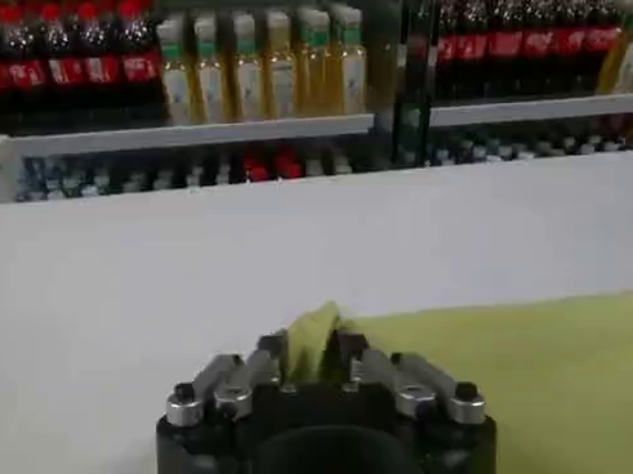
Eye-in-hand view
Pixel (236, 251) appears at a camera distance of 289 mm.
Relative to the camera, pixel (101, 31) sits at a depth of 776 mm.
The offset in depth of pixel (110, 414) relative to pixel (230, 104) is -702 mm.
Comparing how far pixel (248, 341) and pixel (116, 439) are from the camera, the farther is pixel (248, 341).
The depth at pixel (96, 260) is 278 mm.
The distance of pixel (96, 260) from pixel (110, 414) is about 132 mm.
